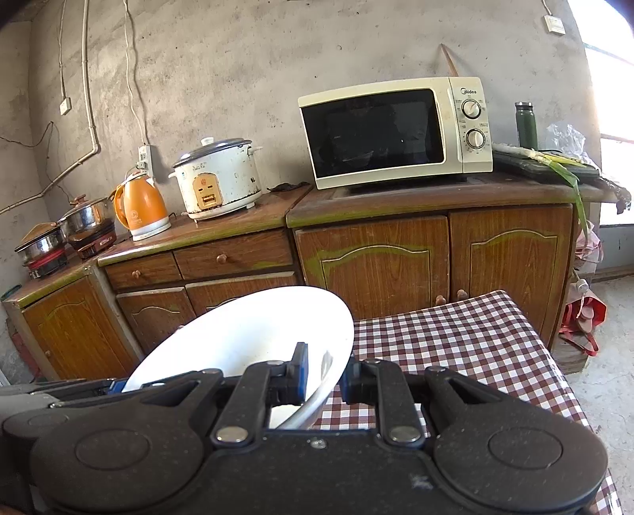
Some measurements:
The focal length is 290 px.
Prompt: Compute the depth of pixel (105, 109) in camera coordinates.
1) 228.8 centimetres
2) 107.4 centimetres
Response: 2

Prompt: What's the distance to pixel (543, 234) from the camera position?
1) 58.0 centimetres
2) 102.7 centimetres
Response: 1

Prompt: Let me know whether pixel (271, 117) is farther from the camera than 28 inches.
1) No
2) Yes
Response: 2

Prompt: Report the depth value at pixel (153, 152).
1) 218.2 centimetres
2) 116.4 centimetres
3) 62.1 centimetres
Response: 2

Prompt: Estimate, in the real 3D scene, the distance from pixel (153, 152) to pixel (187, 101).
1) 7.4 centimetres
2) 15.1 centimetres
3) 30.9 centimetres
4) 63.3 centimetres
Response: 3

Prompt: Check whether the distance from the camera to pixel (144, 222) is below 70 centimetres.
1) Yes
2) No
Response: 2

